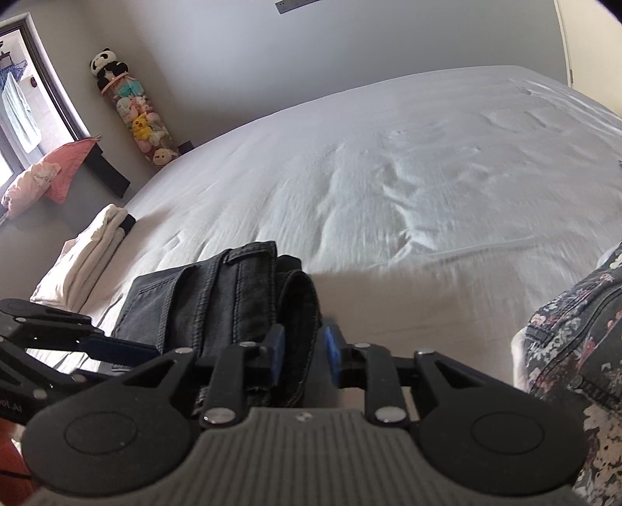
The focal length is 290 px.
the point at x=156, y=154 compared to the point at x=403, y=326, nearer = point at x=403, y=326
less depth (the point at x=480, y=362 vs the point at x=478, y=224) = point at x=480, y=362
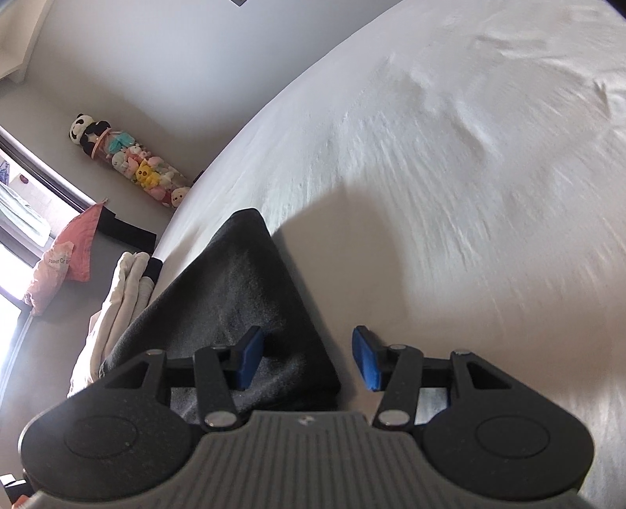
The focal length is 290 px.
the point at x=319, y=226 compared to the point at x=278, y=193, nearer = point at x=319, y=226
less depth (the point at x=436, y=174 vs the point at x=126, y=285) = point at x=436, y=174
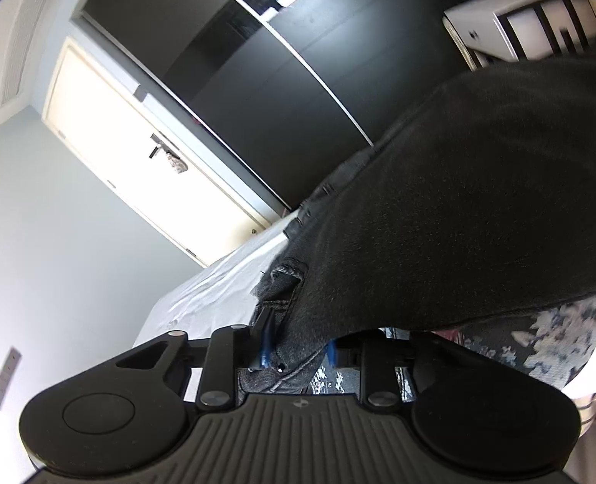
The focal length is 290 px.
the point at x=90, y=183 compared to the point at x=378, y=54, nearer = point at x=378, y=54
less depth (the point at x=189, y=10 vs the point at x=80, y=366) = point at x=189, y=10
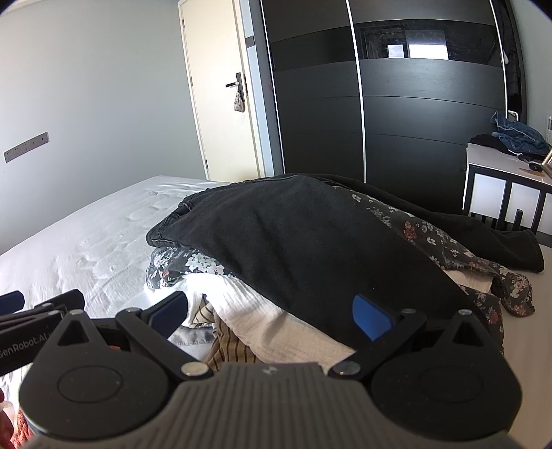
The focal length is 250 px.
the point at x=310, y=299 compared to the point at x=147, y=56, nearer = point at x=310, y=299
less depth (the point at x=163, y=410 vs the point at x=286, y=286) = point at x=163, y=410
